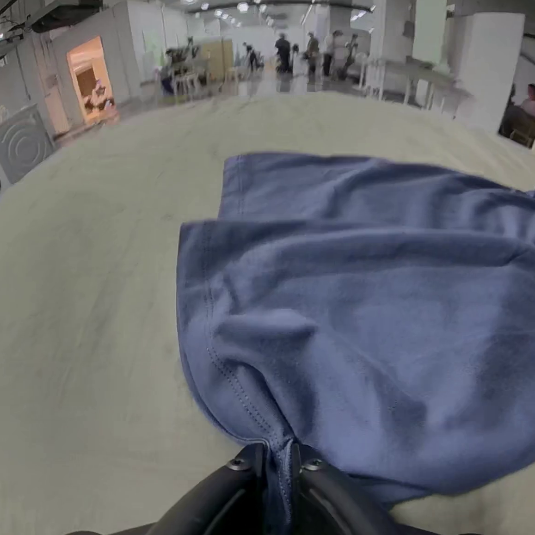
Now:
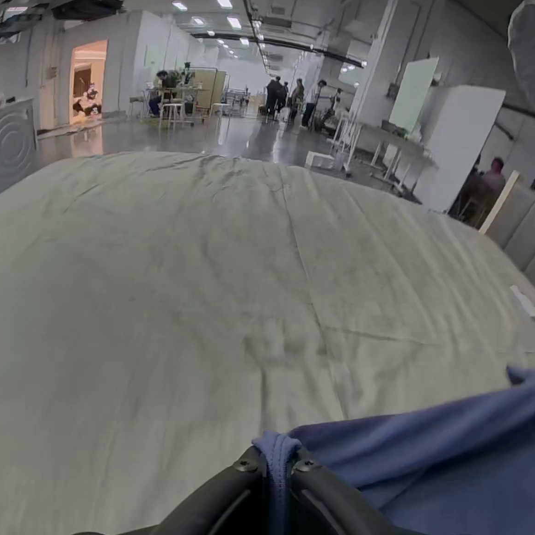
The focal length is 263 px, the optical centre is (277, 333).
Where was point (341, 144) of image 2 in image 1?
[368, 88]
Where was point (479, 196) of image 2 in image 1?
[522, 126]
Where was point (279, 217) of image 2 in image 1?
[304, 124]
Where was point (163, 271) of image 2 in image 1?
[163, 181]
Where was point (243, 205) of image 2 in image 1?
[261, 121]
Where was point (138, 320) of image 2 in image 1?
[126, 230]
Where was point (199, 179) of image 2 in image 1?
[212, 113]
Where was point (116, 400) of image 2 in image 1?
[85, 319]
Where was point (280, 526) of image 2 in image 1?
on the gripper
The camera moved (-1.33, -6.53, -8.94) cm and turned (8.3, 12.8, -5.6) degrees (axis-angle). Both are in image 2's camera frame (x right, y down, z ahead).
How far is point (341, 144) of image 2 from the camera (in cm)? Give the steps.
Same point in image 1: (368, 88)
Lens distortion: too large to triangulate
Depth by eye ≈ 446.6 cm
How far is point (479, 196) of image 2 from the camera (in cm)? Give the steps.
Same point in image 1: (522, 126)
Lens distortion: too large to triangulate
Depth by eye ≈ 277.8 cm
